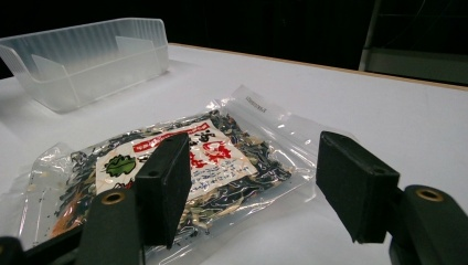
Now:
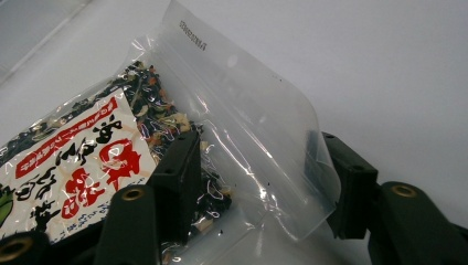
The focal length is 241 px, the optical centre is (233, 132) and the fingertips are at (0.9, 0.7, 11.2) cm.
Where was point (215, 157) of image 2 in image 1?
[278, 156]
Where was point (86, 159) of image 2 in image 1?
[192, 148]
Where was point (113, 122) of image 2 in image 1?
[208, 133]
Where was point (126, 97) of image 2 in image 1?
[213, 124]
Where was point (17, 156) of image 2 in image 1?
[129, 140]
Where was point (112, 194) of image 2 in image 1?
[213, 165]
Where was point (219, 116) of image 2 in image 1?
[278, 140]
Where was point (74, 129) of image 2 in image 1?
[177, 133]
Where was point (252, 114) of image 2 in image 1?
[300, 140]
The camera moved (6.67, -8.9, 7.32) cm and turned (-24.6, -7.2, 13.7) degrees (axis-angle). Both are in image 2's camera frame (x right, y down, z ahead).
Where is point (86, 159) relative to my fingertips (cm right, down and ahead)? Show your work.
In image 1: (192, 148)
Lens distortion: small
With the camera's turn undone = (192, 148) rotated by (24.6, 7.2, -13.7) degrees = (214, 48)
Disparity in x = 214 - 86 = 128 px
Pixels from centre = 214 - 233 = -19 px
Depth = (focal length * move right - pixels from centre * move ahead) / disparity = (241 * 6.67 - (-19) * 7.32) / 128 = (1607.47 - (-139.08)) / 128 = 1746.55 / 128 = 13.6 cm
Right of the camera = (x - centre x) * depth / focal length = (86 - 233) * 13.6 / 241 = -8.3 cm
Down from the camera = (y - centre y) * depth / focal length = (159 - 132) * 13.6 / 241 = 1.5 cm
Offset = (right, down, depth) - fingertips = (-8.3, 1.5, 13.6) - (0.9, 0.7, 11.2) = (-9.2, 0.8, 2.4) cm
Between the fingers? no
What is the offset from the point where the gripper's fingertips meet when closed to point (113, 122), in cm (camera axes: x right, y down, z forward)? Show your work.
In image 1: (208, 133)
Lens distortion: small
With the camera's turn undone = (208, 133) rotated by (24.6, 7.2, -13.7) degrees = (225, 27)
Disparity in x = 225 - 113 = 112 px
Pixels from centre = 225 - 233 = -8 px
Depth = (focal length * move right - pixels from centre * move ahead) / disparity = (241 * 6.67 - (-8) * 7.32) / 112 = (1607.47 - (-58.56)) / 112 = 1666.03 / 112 = 14.9 cm
Right of the camera = (x - centre x) * depth / focal length = (113 - 233) * 14.9 / 241 = -7.4 cm
Down from the camera = (y - centre y) * depth / focal length = (122 - 132) * 14.9 / 241 = -0.6 cm
Offset = (right, down, depth) - fingertips = (-7.4, -0.6, 14.9) - (0.9, 0.7, 11.2) = (-8.3, -1.3, 3.7) cm
Between the fingers? no
